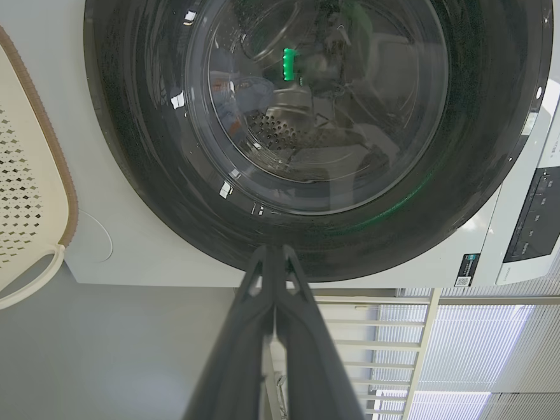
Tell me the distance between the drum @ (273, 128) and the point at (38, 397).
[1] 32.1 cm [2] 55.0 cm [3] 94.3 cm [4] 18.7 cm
2
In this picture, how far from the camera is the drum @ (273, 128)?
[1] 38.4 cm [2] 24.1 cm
1
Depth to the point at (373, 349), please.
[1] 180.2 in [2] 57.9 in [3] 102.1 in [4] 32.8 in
2
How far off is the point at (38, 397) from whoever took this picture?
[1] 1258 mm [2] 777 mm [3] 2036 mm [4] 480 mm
4
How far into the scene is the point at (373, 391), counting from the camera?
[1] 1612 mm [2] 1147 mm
1
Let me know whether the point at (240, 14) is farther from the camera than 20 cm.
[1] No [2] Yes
2
